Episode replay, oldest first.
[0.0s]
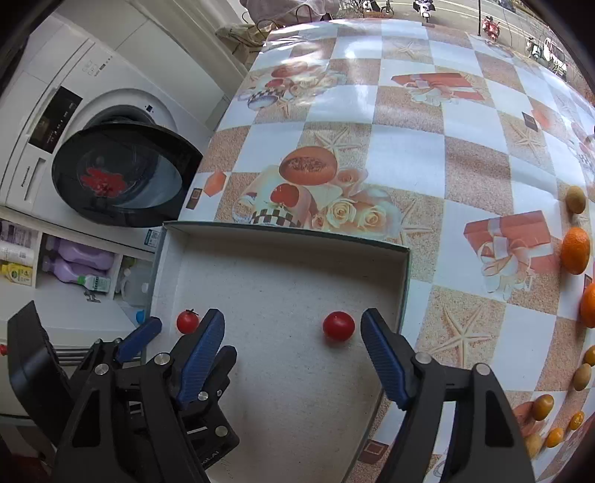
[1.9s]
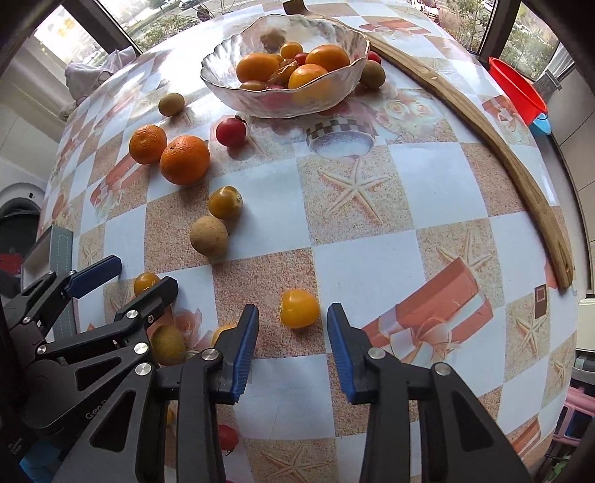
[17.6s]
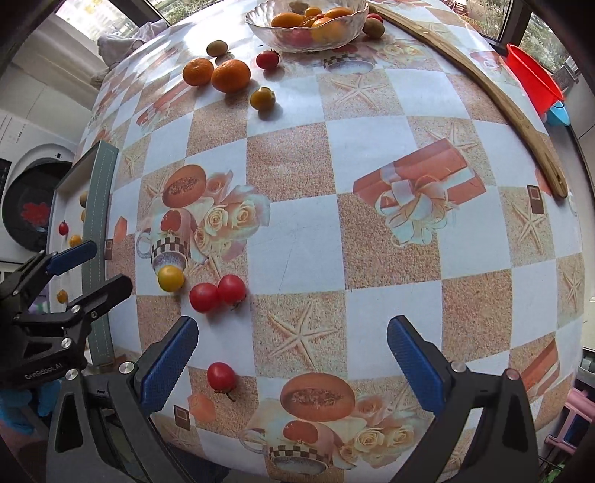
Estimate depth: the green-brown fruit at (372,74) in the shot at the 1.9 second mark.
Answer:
13.1 cm.
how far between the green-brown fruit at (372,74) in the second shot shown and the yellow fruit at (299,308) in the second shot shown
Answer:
18.1 cm.
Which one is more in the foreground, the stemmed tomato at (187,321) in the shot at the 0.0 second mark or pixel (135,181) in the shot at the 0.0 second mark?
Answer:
The stemmed tomato at (187,321) in the shot at the 0.0 second mark.
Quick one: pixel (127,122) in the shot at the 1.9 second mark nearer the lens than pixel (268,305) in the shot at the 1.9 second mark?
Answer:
No.
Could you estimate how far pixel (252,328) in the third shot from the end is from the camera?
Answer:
17.1 cm.
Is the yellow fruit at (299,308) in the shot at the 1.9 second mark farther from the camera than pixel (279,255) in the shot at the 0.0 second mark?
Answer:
No.
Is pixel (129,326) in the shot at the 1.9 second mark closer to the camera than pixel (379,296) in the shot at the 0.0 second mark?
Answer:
Yes.
